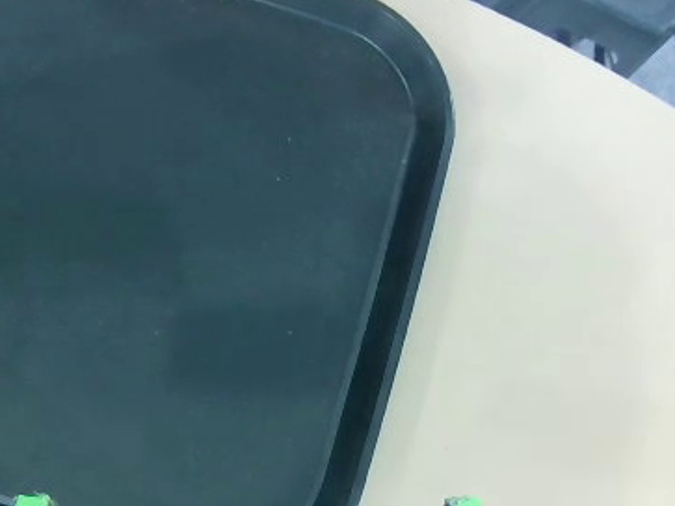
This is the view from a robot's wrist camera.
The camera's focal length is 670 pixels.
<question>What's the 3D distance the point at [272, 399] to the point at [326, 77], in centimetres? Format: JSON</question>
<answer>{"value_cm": 14.0}</answer>
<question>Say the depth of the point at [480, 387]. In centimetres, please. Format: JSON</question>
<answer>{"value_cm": 29.3}</answer>
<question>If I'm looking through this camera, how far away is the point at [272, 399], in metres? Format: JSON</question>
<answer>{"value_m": 0.267}</answer>
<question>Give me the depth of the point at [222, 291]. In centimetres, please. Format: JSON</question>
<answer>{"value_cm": 26.8}</answer>
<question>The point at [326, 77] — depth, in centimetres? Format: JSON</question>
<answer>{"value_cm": 29.1}</answer>
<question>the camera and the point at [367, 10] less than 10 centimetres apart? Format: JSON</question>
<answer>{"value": false}</answer>
